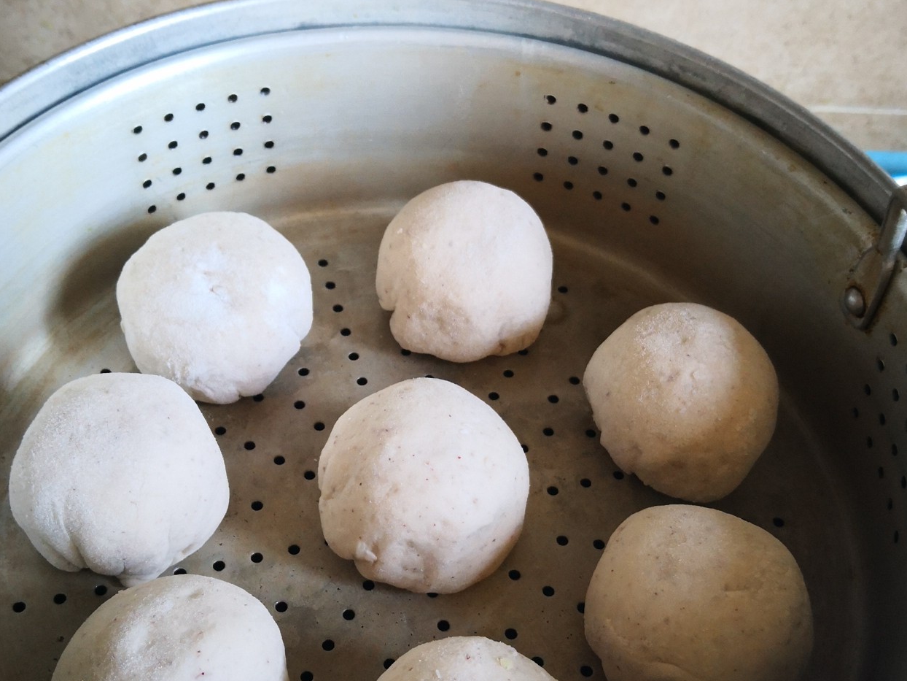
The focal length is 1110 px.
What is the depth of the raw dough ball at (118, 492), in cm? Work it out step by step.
Opposite edges: (9, 482), (228, 482)
True span ≈ 6.5 cm
Apparent span = 228 − 9 = 219 px
Depth = focal length × true span / apparent span = 1110 × 6.5 / 219 = 32.9 cm
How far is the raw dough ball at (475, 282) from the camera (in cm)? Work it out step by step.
Opposite edges: (463, 180), (463, 362)
True span ≈ 6.3 cm
Apparent span = 362 − 180 = 182 px
Depth = focal length × true span / apparent span = 1110 × 6.3 / 182 = 38.4 cm
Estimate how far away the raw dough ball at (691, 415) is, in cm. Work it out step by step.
Opposite edges: (684, 303), (684, 502)
True span ≈ 6.4 cm
Apparent span = 502 − 303 = 199 px
Depth = focal length × true span / apparent span = 1110 × 6.4 / 199 = 35.7 cm
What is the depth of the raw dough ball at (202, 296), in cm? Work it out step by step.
Opposite edges: (118, 307), (312, 307)
True span ≈ 6.5 cm
Apparent span = 312 − 118 = 194 px
Depth = focal length × true span / apparent span = 1110 × 6.5 / 194 = 37.2 cm
